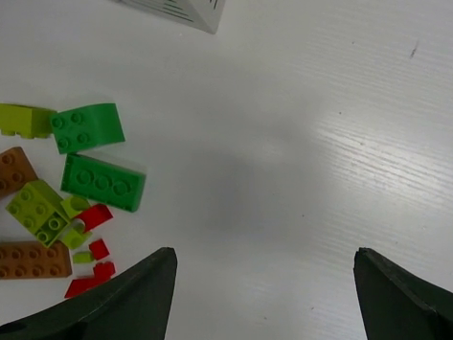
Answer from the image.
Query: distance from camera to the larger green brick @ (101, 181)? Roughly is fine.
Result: 31cm.
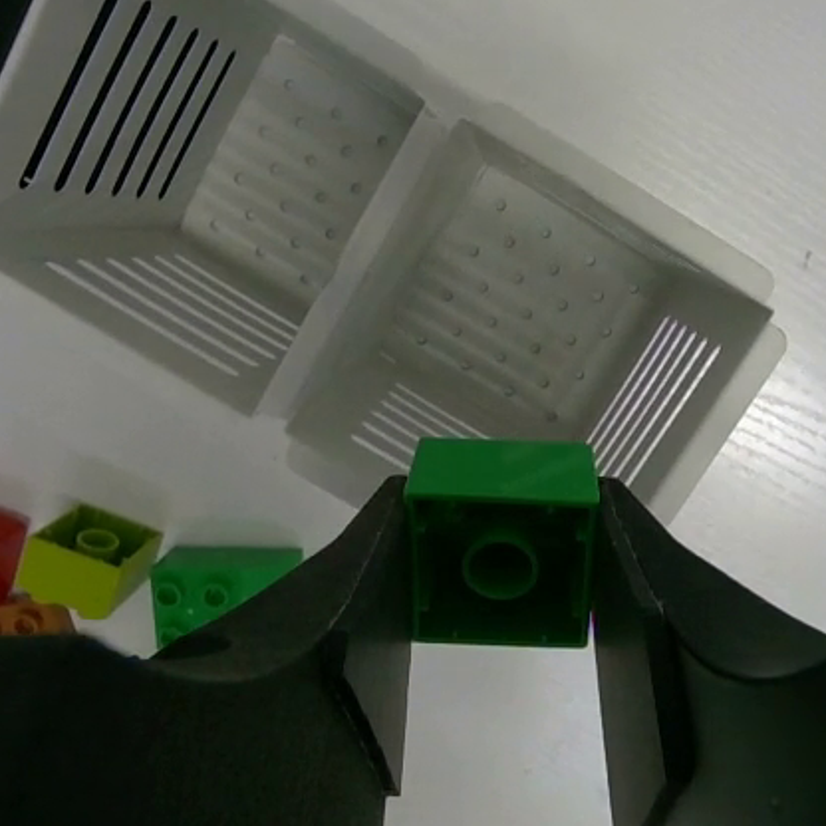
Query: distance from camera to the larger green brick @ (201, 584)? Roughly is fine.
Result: 26cm.
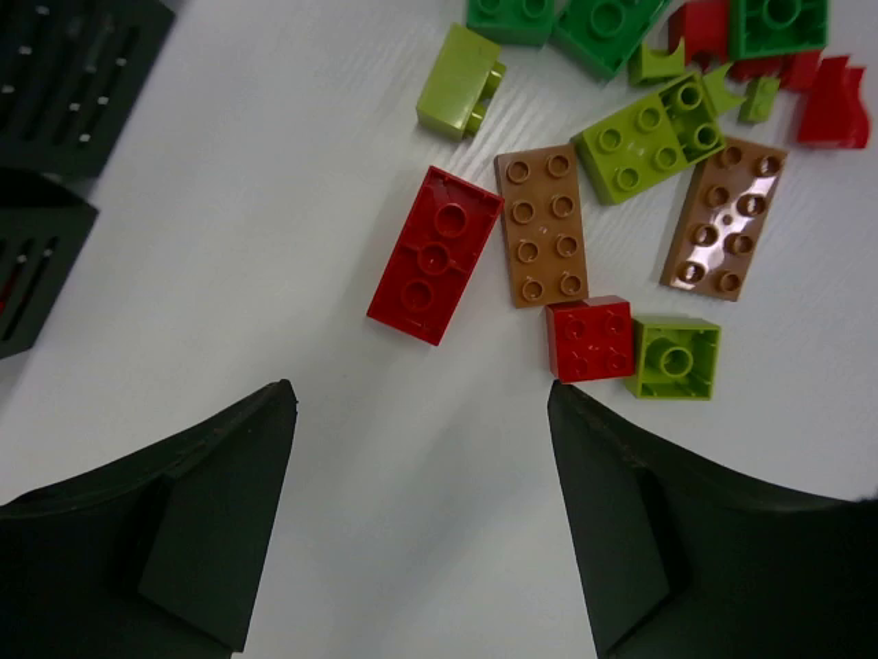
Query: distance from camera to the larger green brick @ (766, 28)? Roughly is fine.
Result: 20cm.
